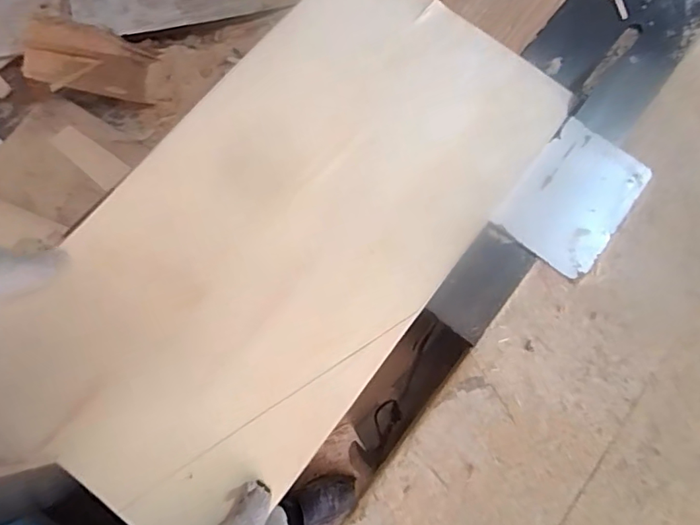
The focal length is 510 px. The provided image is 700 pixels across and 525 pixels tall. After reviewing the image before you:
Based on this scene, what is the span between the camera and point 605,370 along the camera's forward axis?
0.52 meters

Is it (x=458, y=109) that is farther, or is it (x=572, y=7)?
(x=572, y=7)

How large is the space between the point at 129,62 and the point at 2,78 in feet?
1.25

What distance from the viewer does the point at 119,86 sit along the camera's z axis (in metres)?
1.45

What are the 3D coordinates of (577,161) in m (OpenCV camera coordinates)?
(0.253, -0.112, 0.562)

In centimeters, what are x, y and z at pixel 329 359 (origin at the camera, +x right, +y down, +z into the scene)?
(-2.0, 9.3, 48.3)

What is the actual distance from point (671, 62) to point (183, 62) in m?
1.29

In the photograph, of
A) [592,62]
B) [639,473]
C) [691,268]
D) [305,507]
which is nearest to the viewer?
[639,473]

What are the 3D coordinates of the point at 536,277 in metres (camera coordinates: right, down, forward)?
(0.196, 0.016, 0.532)

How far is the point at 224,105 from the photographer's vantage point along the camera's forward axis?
537 millimetres

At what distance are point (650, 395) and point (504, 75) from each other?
374mm

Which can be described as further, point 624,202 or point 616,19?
point 616,19

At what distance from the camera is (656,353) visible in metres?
0.53

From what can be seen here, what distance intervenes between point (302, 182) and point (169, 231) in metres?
0.14

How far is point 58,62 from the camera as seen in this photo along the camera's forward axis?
1.38 metres

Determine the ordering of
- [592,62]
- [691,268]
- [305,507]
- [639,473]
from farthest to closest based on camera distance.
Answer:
1. [305,507]
2. [592,62]
3. [691,268]
4. [639,473]

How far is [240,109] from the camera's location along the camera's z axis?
539mm

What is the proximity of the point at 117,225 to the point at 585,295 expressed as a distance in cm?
48.3

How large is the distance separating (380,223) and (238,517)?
0.974 ft

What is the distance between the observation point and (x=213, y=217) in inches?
20.20

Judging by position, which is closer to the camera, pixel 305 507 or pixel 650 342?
pixel 650 342

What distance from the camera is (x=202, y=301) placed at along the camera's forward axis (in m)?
0.49

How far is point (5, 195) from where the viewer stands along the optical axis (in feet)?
4.52
